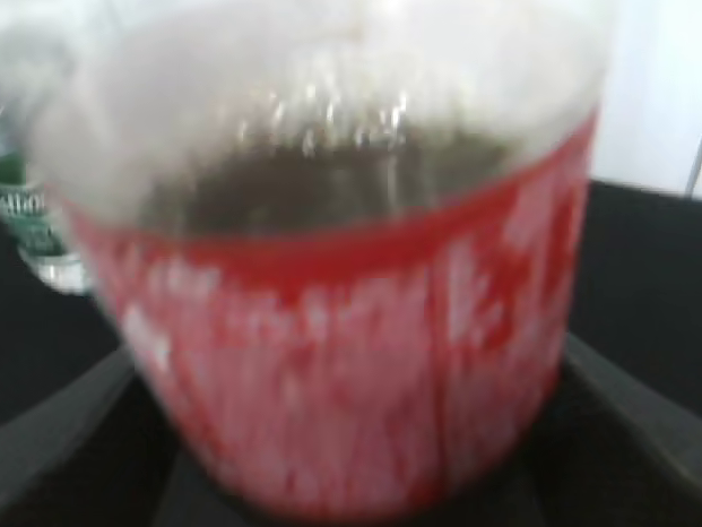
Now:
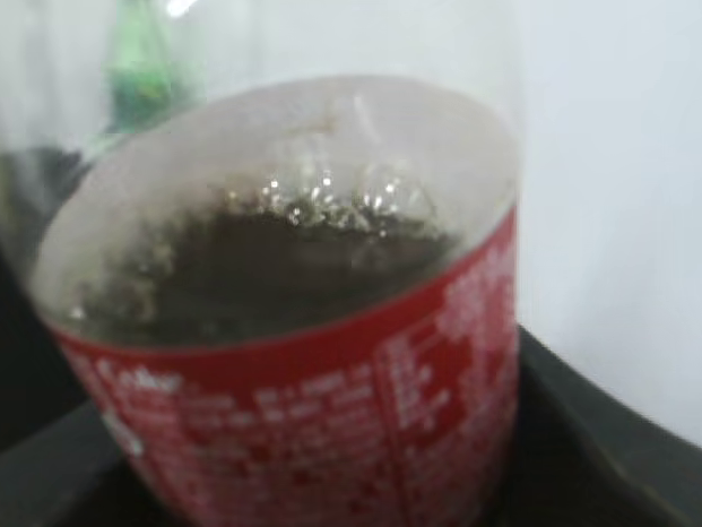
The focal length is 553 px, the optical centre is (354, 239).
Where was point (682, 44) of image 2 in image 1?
out of view
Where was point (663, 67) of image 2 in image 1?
out of view
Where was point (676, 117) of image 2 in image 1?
out of view
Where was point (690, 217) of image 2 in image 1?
out of view
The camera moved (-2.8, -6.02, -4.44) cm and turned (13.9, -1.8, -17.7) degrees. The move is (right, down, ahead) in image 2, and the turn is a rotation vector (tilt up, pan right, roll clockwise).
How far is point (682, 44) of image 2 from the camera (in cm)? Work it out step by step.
Same point in image 1: out of view, so can't triangulate
Depth by eye ~ 28.3 cm
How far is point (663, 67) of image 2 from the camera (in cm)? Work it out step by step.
Same point in image 1: out of view, so can't triangulate
Depth by eye ~ 29.0 cm
